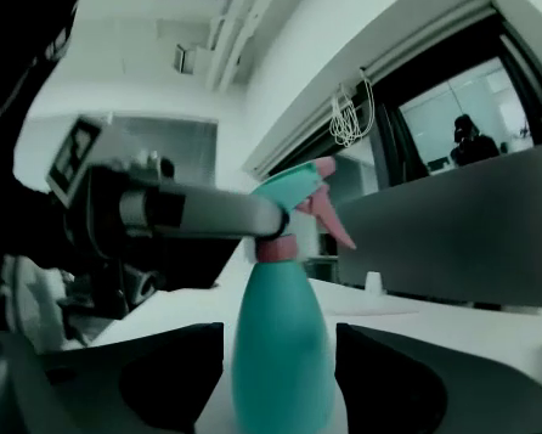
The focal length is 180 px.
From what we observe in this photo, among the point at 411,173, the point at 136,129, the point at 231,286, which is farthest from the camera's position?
the point at 136,129

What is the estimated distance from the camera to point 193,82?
1782 millimetres

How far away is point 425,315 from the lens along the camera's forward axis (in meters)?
0.238

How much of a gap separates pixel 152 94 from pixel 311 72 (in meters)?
1.687

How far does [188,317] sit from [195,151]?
70.10 inches

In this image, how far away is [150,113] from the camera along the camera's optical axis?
1.576m

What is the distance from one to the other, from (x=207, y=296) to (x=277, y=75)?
1.628m

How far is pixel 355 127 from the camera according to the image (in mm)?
843

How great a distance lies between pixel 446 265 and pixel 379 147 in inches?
27.75

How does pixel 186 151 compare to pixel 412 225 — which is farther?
pixel 186 151

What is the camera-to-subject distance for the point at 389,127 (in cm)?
75.5

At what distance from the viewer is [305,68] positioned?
95.9 cm

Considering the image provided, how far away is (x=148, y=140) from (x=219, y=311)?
1892mm

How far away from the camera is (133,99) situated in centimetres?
150.2

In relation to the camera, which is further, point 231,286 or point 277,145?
point 277,145

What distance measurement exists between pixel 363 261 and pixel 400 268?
100 mm

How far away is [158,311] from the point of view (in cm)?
30.6

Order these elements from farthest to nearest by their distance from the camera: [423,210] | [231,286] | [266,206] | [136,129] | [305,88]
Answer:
[136,129] → [305,88] → [231,286] → [423,210] → [266,206]

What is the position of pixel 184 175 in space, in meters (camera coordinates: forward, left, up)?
(1.680, 0.831, 0.405)

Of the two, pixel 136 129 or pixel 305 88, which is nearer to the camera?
pixel 305 88

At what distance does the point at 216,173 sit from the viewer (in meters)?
1.797

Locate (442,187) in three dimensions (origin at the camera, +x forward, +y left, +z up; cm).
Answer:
(25.6, -30.7, 6.0)

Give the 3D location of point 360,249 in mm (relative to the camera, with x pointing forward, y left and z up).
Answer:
(432, -227, -81)
